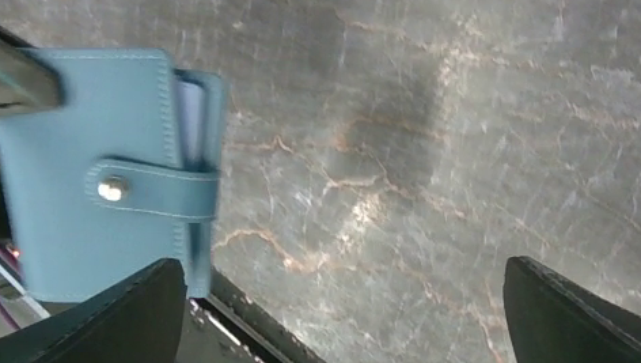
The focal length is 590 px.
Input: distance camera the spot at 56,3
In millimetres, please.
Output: Approximately 475 mm.
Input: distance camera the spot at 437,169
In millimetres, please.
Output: Approximately 342 mm.
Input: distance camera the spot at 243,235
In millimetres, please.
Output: Approximately 418 mm.
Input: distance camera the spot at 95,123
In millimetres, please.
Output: Approximately 228 mm.
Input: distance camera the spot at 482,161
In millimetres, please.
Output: Approximately 328 mm.
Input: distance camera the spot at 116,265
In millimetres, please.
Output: Approximately 248 mm.
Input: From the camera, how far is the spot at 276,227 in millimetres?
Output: Somewhere near 403 mm.
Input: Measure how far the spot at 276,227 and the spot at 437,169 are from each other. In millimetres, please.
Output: Approximately 122 mm.
